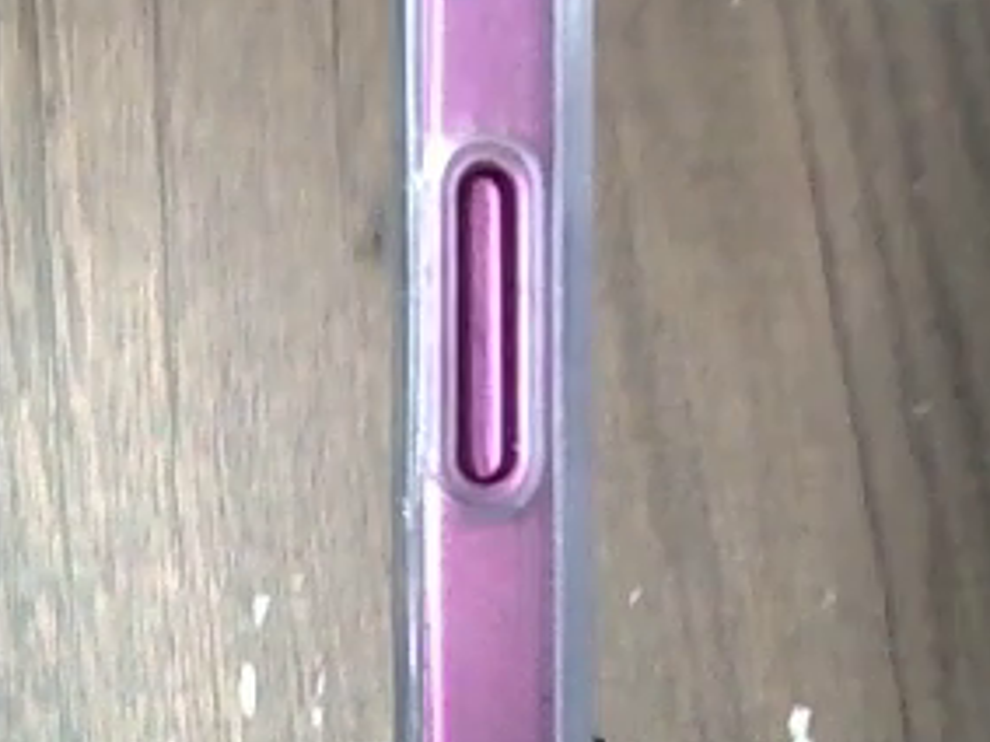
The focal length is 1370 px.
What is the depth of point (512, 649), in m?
0.078
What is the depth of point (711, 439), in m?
0.269
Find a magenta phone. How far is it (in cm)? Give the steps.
Position in the image: (498, 677)
Edge pixels: (407, 342), (585, 342)
Apparent span = 585 − 407 = 178 px
Actual span ≈ 1.0 cm
Distance = focal length × actual span / apparent span = 1370 × 1.0 / 178 = 7.7 cm
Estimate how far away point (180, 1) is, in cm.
30.6
